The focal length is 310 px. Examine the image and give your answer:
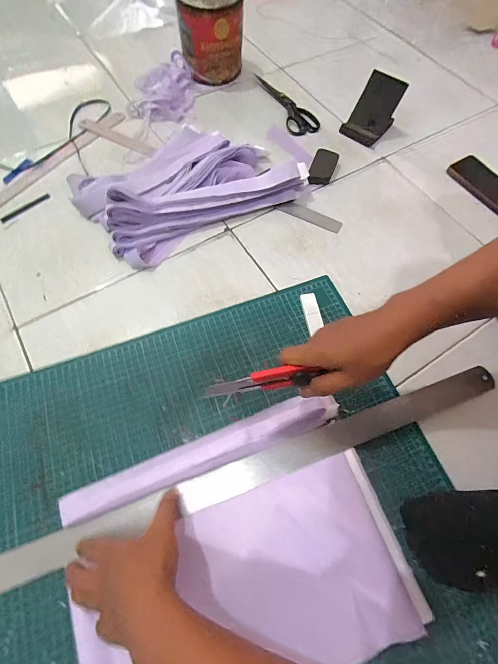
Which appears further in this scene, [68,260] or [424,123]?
[424,123]

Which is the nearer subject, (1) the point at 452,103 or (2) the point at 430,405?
(2) the point at 430,405

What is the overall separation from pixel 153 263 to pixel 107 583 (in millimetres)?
440

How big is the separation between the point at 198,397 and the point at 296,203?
1.370 feet

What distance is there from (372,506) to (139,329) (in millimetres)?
420

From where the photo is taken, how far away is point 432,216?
24.67 inches

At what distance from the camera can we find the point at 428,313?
292mm

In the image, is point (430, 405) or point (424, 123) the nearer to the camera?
point (430, 405)

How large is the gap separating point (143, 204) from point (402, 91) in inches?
24.22

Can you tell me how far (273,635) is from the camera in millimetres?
342

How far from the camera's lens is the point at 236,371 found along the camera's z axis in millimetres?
477

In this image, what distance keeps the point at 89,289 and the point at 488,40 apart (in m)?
1.29

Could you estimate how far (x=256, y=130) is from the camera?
691 mm

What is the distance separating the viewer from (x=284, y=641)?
34.0cm

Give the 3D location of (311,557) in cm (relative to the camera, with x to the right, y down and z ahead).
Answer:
(7.5, 27.2, 37.5)

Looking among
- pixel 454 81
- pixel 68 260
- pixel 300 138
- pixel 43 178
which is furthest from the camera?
pixel 454 81

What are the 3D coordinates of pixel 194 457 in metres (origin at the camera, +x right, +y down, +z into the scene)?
(-0.071, 0.165, 0.410)

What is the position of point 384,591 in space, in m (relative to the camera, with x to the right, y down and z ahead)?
(0.153, 0.293, 0.352)

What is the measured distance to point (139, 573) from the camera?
0.29m

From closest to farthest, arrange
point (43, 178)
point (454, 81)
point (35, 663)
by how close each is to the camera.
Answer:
point (35, 663) → point (43, 178) → point (454, 81)

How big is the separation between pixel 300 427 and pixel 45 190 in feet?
2.10

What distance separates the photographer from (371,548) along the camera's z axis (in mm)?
374

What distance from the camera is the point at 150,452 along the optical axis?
0.43 m
